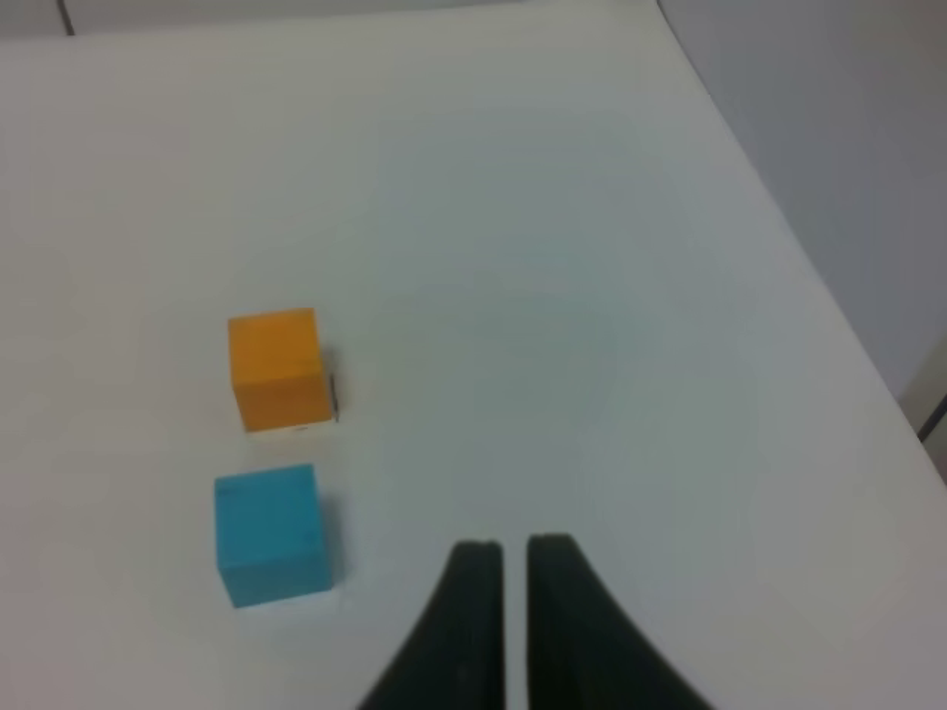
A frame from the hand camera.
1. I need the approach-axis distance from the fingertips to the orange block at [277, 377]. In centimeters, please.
27.8
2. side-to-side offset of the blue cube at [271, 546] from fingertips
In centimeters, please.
left 7.7
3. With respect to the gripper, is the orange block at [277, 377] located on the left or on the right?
left
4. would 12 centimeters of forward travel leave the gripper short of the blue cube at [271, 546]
Yep
